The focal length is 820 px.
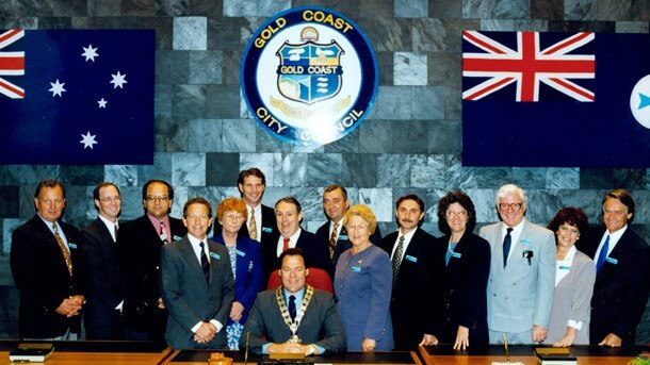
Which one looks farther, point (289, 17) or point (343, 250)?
point (289, 17)

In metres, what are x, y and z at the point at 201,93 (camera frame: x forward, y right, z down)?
(7.86, -1.17, -0.85)

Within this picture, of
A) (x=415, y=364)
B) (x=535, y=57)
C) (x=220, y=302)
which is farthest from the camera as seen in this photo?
(x=535, y=57)

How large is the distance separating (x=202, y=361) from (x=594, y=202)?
4.69 metres

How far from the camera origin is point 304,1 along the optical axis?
7820 millimetres

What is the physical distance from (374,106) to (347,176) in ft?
2.31

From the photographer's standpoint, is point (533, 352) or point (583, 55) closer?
point (533, 352)

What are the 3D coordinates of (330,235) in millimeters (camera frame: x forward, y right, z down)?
(6492, 46, 420)

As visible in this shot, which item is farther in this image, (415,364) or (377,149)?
(377,149)

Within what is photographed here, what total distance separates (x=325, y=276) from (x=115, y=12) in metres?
3.72

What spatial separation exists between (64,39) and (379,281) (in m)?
4.22

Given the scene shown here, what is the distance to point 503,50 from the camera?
304 inches

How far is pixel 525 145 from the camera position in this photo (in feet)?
25.3

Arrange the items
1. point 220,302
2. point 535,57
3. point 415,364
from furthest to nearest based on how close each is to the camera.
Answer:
1. point 535,57
2. point 220,302
3. point 415,364

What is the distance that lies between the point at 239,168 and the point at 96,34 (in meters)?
1.84

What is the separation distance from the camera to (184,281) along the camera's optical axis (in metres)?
5.46

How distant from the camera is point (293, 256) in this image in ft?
16.5

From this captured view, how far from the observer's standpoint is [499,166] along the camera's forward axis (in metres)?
7.77

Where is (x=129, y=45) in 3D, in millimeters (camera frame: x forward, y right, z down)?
(7773, -1844, -1296)

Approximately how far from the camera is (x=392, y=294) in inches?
227

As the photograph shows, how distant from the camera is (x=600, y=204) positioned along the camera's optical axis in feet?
25.8

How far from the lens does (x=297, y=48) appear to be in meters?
7.80

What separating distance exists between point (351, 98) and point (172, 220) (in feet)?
7.57
